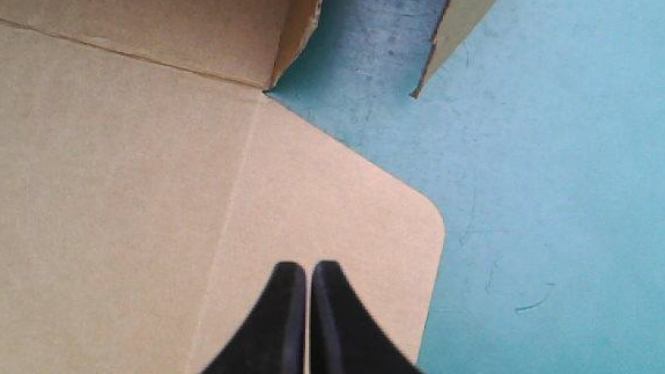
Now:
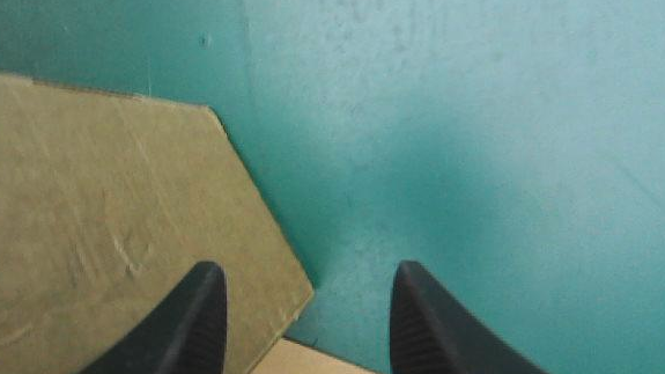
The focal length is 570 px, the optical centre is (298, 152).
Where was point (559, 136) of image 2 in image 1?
out of view
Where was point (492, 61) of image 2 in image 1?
out of view
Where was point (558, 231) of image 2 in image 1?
[651, 150]
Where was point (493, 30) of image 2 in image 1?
out of view
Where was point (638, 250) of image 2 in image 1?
out of view
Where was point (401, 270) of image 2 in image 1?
on the gripper
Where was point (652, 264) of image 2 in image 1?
out of view
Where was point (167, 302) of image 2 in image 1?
on the gripper
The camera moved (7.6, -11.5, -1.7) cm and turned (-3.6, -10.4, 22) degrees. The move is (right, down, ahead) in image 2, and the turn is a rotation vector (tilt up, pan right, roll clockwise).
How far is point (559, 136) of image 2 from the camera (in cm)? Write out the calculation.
Same point in image 1: out of view, so can't triangulate
Estimated depth ≈ 23.7 cm
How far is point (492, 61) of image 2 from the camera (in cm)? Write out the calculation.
Same point in image 1: out of view, so can't triangulate
Estimated depth ≈ 24.2 cm
